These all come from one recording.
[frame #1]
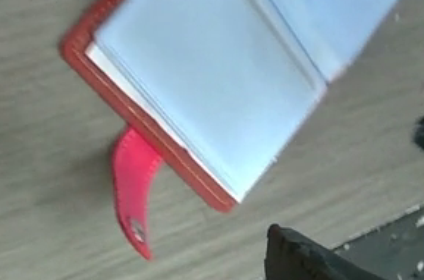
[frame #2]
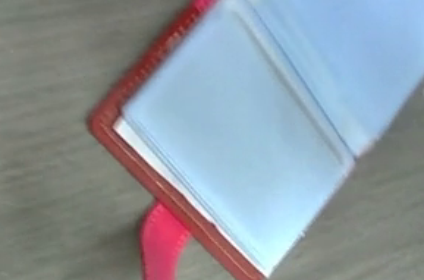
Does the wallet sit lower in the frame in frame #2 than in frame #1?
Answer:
Yes.
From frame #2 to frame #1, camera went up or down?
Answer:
Down.
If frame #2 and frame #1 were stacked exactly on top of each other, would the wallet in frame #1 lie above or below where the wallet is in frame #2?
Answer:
Above.
